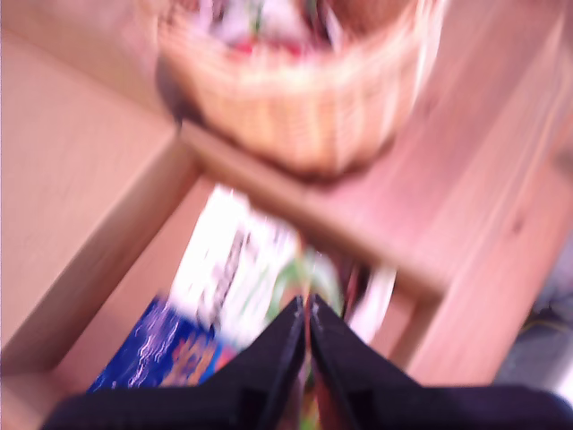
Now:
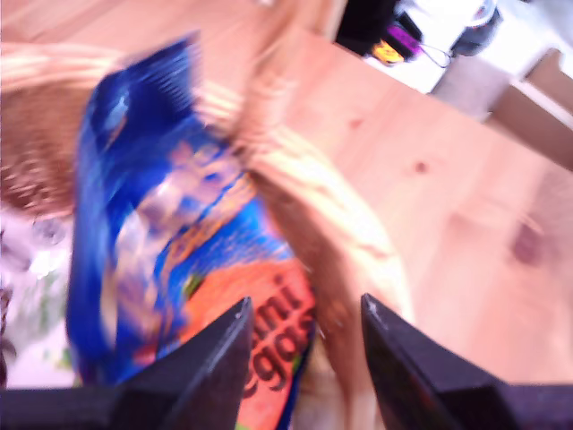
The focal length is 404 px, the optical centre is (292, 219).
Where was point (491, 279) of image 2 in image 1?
out of view
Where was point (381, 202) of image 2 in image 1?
out of view
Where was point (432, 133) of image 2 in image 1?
out of view
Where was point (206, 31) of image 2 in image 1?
out of view
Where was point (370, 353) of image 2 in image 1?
on the gripper
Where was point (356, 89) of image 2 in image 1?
out of view
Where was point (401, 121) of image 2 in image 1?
out of view
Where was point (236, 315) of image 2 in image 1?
on the gripper
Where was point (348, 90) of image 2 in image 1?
out of view
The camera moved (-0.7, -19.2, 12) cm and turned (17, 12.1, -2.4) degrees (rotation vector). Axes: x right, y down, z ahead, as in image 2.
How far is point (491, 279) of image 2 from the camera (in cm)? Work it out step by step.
In image 1: out of view, so can't triangulate
Depth by eye ≈ 28.2 cm
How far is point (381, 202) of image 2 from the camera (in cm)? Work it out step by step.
In image 1: out of view, so can't triangulate
Depth by eye ≈ 30.0 cm
